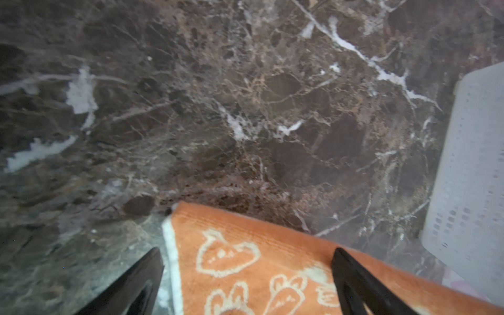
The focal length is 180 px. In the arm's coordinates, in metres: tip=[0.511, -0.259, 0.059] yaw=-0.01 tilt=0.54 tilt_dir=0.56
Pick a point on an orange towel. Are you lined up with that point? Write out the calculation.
Orange towel: pixel (245, 266)
Spot straight below the gripper: (231, 241)
Error right in the image ≈ 0.021 m
Error up in the image ≈ -0.041 m
Image right, in the arm's axes = (cos(yaw), sin(yaw)) = (cos(-0.01), sin(-0.01)) = (1.000, -0.010)
Image up, in the arm's axes = (-sin(yaw), cos(yaw)) = (0.010, 1.000)
Move = error right × image right + error up × image up = 0.021 × (1.000, -0.010) + (-0.041) × (0.010, 1.000) = (0.021, -0.041) m
Goal = tip + move = (0.511, -0.259) + (0.021, -0.041) = (0.532, -0.300) m
Length of the move = √(0.021² + (-0.041)²) = 0.046 m
Lined up (within 0.02 m)? 0.046 ≥ 0.02, so no
